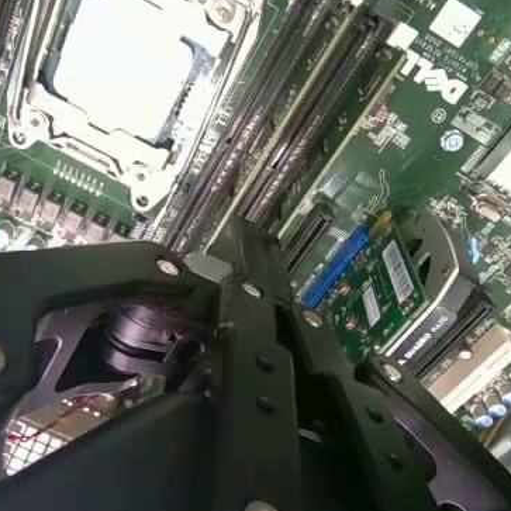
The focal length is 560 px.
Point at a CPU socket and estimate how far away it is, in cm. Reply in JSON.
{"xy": [134, 45], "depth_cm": 19.7}
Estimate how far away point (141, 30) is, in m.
0.19
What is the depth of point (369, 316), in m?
0.19
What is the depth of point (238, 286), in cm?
13.1
